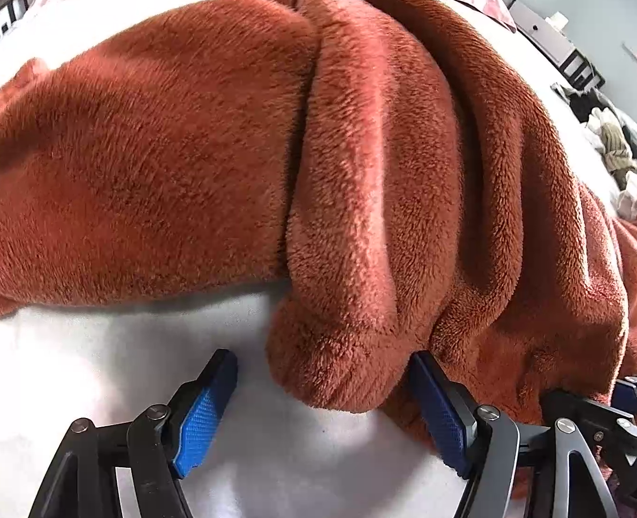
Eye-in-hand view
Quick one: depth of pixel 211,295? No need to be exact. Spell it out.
Thirteen centimetres
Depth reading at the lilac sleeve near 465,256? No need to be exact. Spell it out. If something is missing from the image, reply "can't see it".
can't see it
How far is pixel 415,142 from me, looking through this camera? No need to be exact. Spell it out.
Nine centimetres
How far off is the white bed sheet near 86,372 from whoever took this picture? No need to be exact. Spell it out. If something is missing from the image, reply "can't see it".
Ten centimetres
